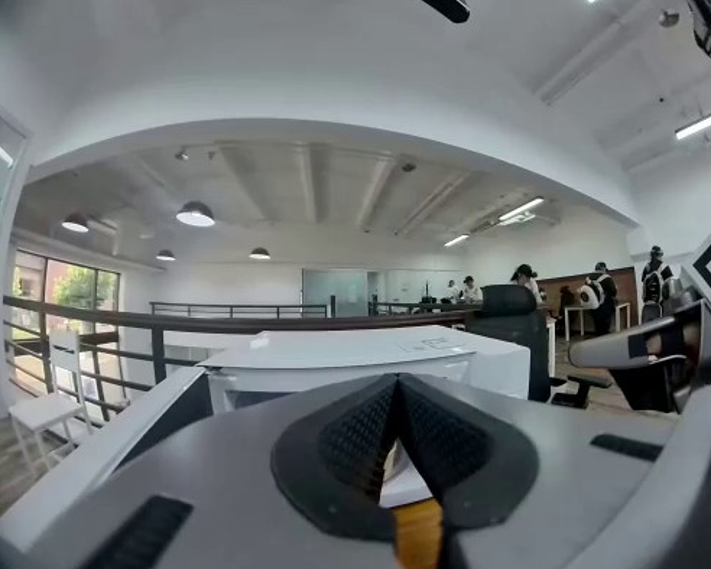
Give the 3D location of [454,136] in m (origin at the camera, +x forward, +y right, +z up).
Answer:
(1.253, 0.679, 1.073)

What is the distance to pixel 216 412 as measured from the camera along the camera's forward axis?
22.0 cm

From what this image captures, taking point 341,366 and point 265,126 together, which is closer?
point 341,366

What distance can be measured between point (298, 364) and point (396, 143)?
1503mm

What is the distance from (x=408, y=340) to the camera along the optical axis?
0.38 metres

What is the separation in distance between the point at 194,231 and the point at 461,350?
664.3 centimetres

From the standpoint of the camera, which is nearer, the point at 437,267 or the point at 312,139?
the point at 312,139

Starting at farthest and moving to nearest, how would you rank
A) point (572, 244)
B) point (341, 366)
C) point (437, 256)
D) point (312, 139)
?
point (437, 256)
point (572, 244)
point (312, 139)
point (341, 366)

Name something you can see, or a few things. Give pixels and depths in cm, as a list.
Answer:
- microwave (354, 358): 28.0 cm

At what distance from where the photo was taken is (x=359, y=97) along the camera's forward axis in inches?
46.48

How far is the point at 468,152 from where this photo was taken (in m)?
1.28

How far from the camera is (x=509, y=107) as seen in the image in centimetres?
139.1

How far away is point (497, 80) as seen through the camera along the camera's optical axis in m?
1.40

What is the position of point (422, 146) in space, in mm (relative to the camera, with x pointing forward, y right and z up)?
(1289, 439, 962)

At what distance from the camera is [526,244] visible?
4.24m

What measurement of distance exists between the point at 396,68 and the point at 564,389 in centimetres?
302.1

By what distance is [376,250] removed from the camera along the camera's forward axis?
18.241ft

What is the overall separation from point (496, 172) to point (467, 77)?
3.377 ft
